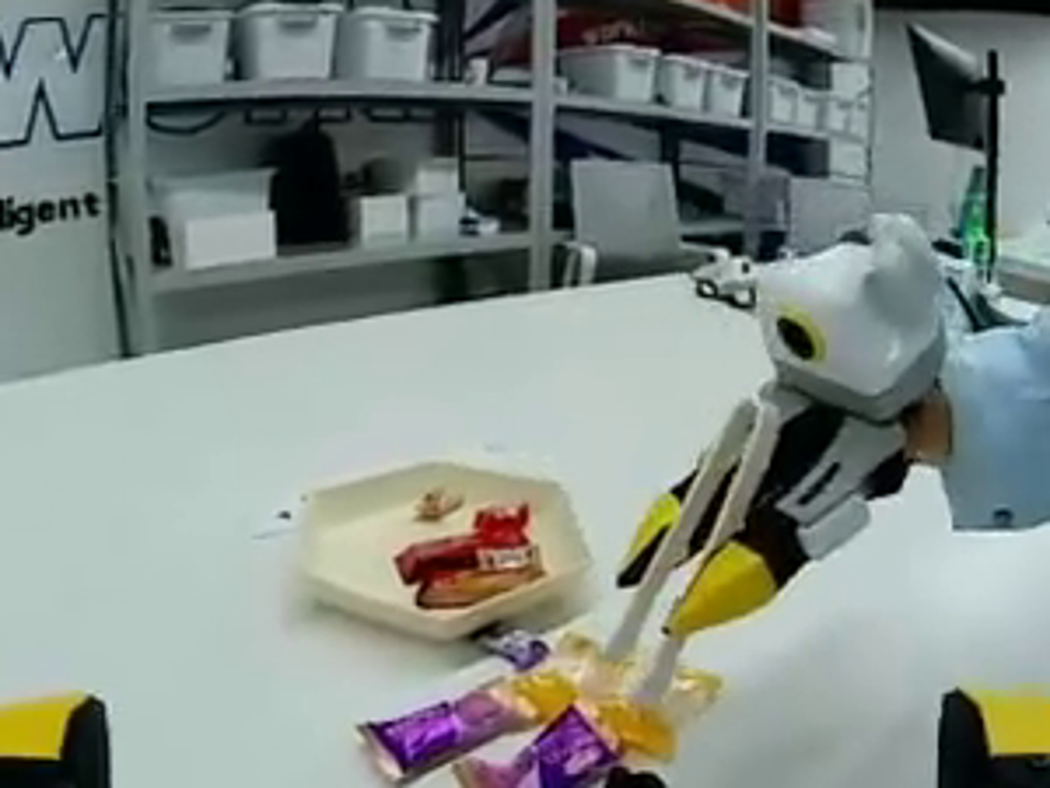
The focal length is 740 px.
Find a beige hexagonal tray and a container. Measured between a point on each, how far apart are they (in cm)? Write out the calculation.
Beige hexagonal tray: at (358, 523), depth ≈ 56.3 cm
Container: at (288, 40), depth ≈ 201.9 cm
Offset across the image ≈ 129.6 cm
Depth offset = 201.9 - 56.3 = 145.6 cm
Distance = √(offset across the image² + depth offset²) = √(129.6² + 145.6²) = 194.9 cm
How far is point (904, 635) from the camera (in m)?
0.426
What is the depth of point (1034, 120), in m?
4.687
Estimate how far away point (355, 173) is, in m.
2.879
